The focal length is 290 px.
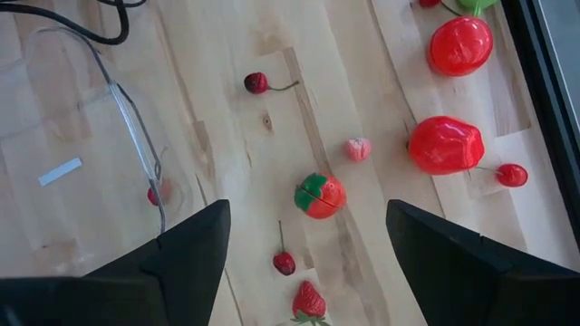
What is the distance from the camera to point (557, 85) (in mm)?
300

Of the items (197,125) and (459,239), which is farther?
(197,125)

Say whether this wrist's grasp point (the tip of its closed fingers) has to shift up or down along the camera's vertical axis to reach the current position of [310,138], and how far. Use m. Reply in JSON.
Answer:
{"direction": "up", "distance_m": 0.043}

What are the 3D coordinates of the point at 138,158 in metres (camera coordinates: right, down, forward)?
(-0.151, -0.003, 0.296)

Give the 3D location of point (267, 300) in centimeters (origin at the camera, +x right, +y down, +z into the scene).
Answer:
(-2.0, 14.0, 29.7)

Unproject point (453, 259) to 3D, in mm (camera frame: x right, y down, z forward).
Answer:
(41, 24, 72)

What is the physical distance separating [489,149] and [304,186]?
0.20 m

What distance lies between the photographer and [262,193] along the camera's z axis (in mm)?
300

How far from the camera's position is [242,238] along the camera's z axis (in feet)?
0.98

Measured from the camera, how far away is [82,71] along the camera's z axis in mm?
296

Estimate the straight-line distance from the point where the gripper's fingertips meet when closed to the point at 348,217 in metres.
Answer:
0.20

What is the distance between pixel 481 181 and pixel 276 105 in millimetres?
229

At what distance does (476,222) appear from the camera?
0.31 meters

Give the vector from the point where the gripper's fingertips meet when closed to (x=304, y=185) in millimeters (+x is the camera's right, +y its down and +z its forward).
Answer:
(4, 3, 163)

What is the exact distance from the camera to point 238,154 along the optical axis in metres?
0.30

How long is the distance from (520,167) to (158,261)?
34.6cm

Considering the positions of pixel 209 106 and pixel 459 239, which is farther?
pixel 209 106

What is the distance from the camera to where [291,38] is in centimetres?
30.5

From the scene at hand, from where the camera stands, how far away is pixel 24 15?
0.30 m

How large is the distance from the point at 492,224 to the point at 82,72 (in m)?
0.45

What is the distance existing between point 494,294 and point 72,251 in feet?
1.15

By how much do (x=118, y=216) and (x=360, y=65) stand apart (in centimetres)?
29.1

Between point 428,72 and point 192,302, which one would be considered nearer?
point 192,302

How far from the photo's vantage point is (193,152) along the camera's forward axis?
298 mm

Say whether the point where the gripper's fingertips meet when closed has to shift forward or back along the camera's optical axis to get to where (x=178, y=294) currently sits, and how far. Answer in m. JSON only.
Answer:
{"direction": "back", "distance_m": 0.046}
